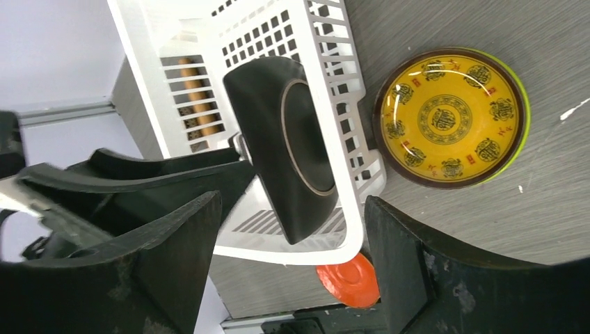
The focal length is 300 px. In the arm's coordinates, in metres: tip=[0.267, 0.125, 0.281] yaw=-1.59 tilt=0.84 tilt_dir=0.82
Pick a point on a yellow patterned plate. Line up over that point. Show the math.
Yellow patterned plate: at (451, 116)
Where the gripper would land: (438, 122)
Error right in the picture: about 0.012 m
Error up in the picture: about 0.008 m
Picture right, in the arm's axes = (cos(yaw), sin(yaw)) = (cos(-1.59), sin(-1.59)) = (-0.019, -1.000)
Picture up, in the arm's axes = (-sin(yaw), cos(yaw)) = (1.000, -0.019)
Move = error right * picture right + error up * picture up = 0.012 * (-0.019, -1.000) + 0.008 * (1.000, -0.019) = (0.008, -0.012) m
Target = tip + move = (0.267, 0.125) + (0.008, -0.012) = (0.275, 0.113) m
Length of the move = sqrt(0.008^2 + (-0.012)^2) = 0.014 m
Already lined up (within 0.02 m)? 0.014 < 0.02, so yes
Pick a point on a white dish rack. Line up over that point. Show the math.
White dish rack: at (226, 33)
Where the gripper would land: (438, 122)
Error right in the picture: about -0.340 m
Error up in the picture: about 0.100 m
Picture right, in the arm's axes = (cos(yaw), sin(yaw)) = (cos(-1.59), sin(-1.59)) = (-0.019, -1.000)
Picture up, in the arm's axes = (-sin(yaw), cos(yaw)) = (1.000, -0.019)
Move = error right * picture right + error up * picture up = -0.340 * (-0.019, -1.000) + 0.100 * (1.000, -0.019) = (0.106, 0.338) m
Target = tip + move = (0.267, 0.125) + (0.106, 0.338) = (0.373, 0.463) m
Length of the move = sqrt(0.106^2 + 0.338^2) = 0.354 m
Already lined up (within 0.02 m)? 0.354 >= 0.02, so no
